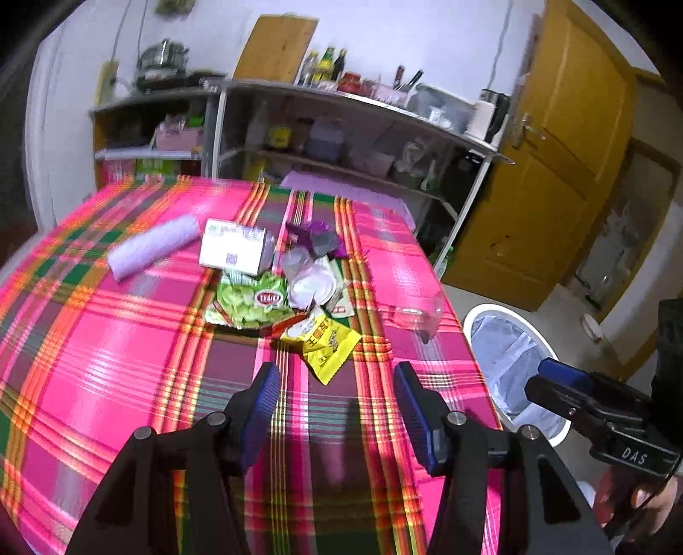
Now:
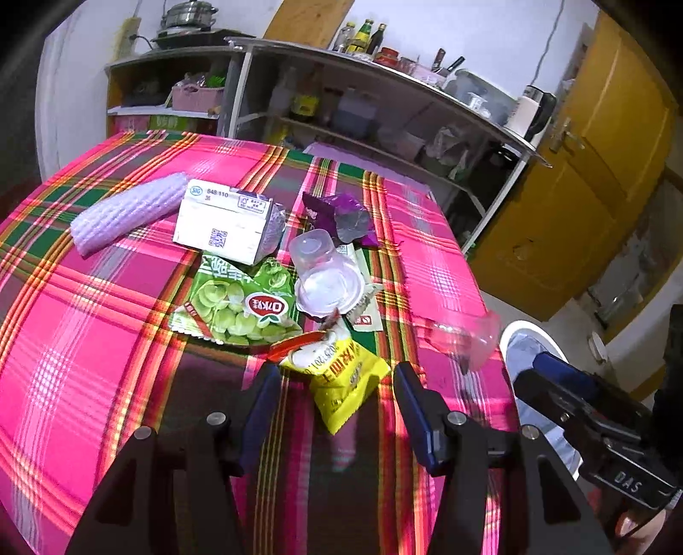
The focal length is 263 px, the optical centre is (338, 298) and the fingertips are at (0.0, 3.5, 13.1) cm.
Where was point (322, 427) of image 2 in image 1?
[315, 379]
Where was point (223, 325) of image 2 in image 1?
[240, 315]
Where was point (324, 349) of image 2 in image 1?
[307, 323]
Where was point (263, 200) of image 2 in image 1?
[259, 231]
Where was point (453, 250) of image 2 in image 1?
[415, 252]
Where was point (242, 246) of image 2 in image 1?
[248, 263]
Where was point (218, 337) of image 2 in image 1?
[238, 324]
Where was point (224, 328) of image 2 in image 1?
[242, 317]
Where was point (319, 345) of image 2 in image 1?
[304, 321]
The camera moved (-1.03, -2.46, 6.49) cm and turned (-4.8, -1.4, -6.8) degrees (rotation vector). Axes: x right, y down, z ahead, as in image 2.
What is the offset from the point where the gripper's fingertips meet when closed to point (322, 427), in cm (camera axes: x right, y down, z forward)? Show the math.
In image 1: (315, 379)
Lens distortion: too large to triangulate
Depth by eye ≈ 12.4 cm
Right of the camera ≈ -0.8 cm
Down from the camera ≈ 6.7 cm
From the fingertips = (right, down, depth) - fingertips = (-0.8, 6.7, 12.4) - (0.0, 3.5, 13.1) = (-0.8, 3.2, -0.7) cm
Between the fingers? no
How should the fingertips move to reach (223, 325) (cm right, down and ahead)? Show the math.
In image 1: (240, 315)
Lens distortion: small
Without the rotation = (240, 315) rotated by (4.8, 1.4, 6.8) degrees = (247, 282)
Disparity in y = 282 - 325 = -43 px
Pixels from centre = 282 - 298 = -16 px
Depth = (focal length × move down - pixels from centre × move ahead) / disparity = (263 × (-2.46) - (-16) × 6.49) / (-43) = (-646.98 - (-103.84)) / (-43) = -543.14 / (-43) = 12.6 cm
Right of the camera ≈ -6.0 cm
Down from the camera ≈ 1.4 cm
From the fingertips = (right, down, depth) - fingertips = (-6.0, 1.4, 12.6) - (0.0, 3.5, 13.1) = (-6.0, -2.1, -0.5) cm
Between the fingers? no
